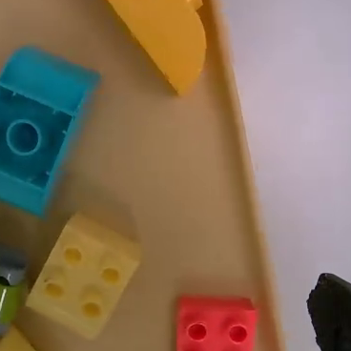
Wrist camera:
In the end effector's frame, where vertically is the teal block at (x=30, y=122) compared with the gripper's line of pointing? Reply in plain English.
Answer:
The TCP, moving up or down in the tool frame to center on the teal block at (x=30, y=122), needs to go 2.5 centimeters up.
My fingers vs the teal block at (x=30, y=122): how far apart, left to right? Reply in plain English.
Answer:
The lateral offset of the teal block at (x=30, y=122) from the gripper fingertips is 3.6 centimeters to the left.
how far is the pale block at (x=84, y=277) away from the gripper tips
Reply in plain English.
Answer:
Measured from the fingertips, the pale block at (x=84, y=277) is 5.4 centimeters away.
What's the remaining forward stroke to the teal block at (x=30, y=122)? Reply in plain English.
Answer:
Along the gripper's pointing direction, the teal block at (x=30, y=122) lies ahead of the fingertips by 5.7 centimeters.
